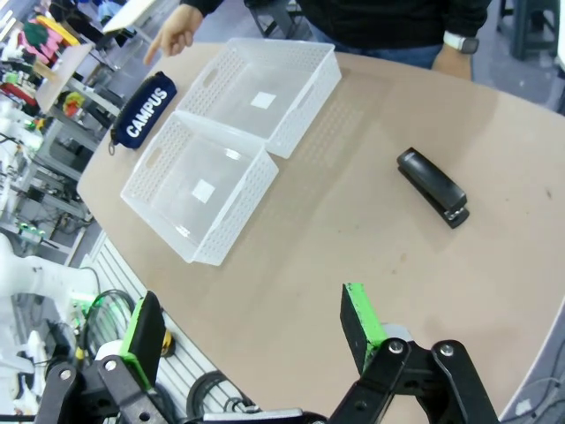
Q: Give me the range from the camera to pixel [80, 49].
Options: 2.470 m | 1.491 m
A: 1.491 m
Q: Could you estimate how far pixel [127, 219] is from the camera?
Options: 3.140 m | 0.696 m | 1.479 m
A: 0.696 m
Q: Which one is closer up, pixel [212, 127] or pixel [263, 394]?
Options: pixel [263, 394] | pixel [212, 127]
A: pixel [263, 394]
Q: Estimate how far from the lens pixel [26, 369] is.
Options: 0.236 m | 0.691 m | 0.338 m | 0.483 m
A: 0.691 m
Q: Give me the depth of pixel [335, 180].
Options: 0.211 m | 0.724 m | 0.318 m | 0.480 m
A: 0.480 m
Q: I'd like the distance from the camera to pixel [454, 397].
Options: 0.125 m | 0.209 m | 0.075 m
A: 0.075 m
